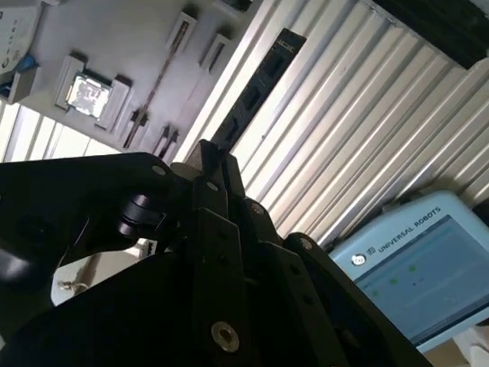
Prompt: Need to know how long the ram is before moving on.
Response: 5.3 centimeters

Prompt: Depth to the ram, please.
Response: 13.9 centimeters

